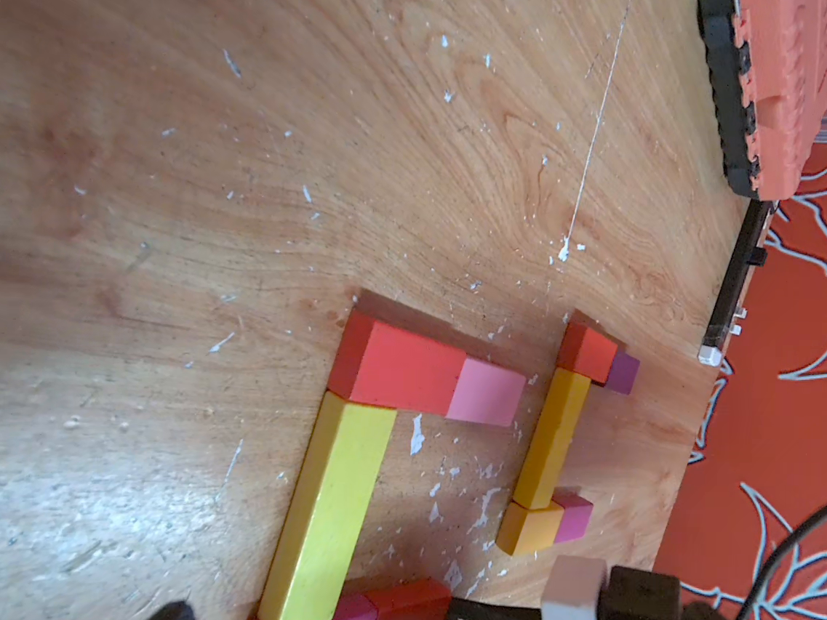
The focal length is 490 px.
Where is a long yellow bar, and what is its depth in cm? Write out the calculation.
Location: (350, 431)
Edges: (289, 510), (359, 531)
Span in the image = √((359 − 289)² + (531 − 510)²) = 73 px
Physical span ≈ 3.0 cm
Distance from the camera = focal length × physical span / span in the image = 490 × 3.0 / 73 = 20.1 cm
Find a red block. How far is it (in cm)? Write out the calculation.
Location: (399, 371)
Edges: (384, 406), (409, 331)
Span in the image = √((409 − 384)² + (406 − 331)²) = 79 px
Physical span ≈ 3.0 cm
Distance from the camera = focal length × physical span / span in the image = 490 × 3.0 / 79 = 18.6 cm
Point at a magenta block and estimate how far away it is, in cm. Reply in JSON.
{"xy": [627, 368], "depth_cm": 38.4}
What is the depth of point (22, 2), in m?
0.102
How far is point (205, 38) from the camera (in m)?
0.129
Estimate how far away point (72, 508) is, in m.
0.134
